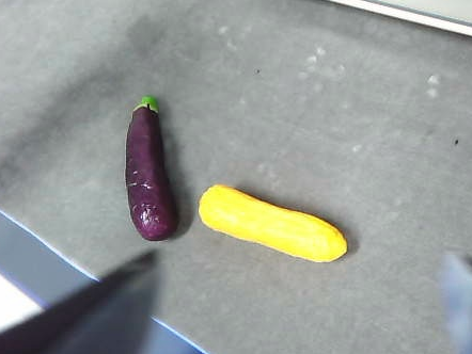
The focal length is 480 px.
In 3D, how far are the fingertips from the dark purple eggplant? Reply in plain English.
It measures 0.323 meters.
